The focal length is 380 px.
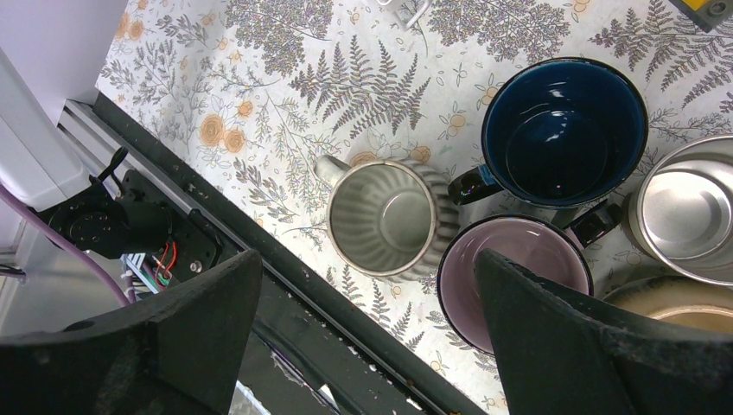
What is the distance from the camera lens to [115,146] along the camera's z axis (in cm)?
53.1

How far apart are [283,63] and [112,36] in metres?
0.37

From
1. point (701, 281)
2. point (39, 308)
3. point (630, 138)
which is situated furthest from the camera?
point (39, 308)

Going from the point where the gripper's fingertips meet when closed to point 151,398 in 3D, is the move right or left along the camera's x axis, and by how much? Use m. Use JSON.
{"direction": "left", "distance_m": 0.044}

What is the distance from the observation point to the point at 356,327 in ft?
1.23

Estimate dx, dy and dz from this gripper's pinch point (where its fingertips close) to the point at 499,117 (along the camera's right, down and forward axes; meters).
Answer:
(0.088, -0.082, 0.103)

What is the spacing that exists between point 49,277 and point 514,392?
2.444 ft

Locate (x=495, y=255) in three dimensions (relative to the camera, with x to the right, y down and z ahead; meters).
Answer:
(0.044, 0.015, 0.131)

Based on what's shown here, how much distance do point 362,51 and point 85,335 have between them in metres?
0.36

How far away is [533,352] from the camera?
3.80 inches

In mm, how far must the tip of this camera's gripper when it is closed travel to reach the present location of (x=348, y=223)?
161

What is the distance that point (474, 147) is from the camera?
32.3 centimetres

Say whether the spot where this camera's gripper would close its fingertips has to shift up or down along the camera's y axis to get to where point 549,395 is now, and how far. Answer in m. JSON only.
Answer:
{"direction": "down", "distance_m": 0.026}

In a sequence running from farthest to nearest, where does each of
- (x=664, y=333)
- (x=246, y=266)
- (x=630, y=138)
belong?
(x=630, y=138) → (x=246, y=266) → (x=664, y=333)

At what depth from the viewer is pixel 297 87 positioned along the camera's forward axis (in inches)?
15.89

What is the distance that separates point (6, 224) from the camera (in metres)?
0.62

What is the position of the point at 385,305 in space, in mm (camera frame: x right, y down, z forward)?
(14, 88, 351)

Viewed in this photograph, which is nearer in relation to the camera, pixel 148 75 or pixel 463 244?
pixel 463 244

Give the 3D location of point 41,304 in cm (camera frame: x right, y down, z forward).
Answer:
(-53.2, 15.1, 59.9)

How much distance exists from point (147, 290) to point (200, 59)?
309 mm

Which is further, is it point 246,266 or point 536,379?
point 246,266

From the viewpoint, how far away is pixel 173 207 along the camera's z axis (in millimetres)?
463

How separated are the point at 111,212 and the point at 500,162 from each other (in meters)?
0.37

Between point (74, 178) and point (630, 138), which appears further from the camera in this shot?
point (74, 178)

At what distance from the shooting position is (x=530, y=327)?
9.9cm

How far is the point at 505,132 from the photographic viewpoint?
28.2 cm

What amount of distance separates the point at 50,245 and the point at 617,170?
0.77 metres
